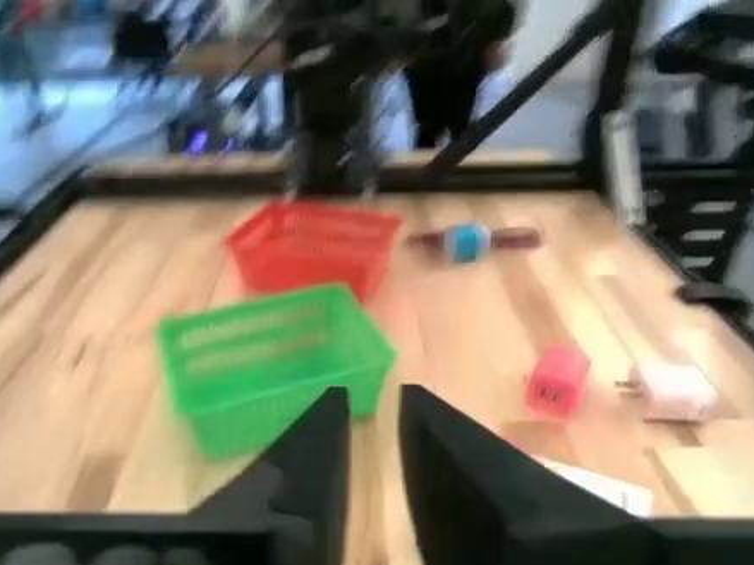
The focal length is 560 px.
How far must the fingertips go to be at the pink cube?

Something like 328 mm.

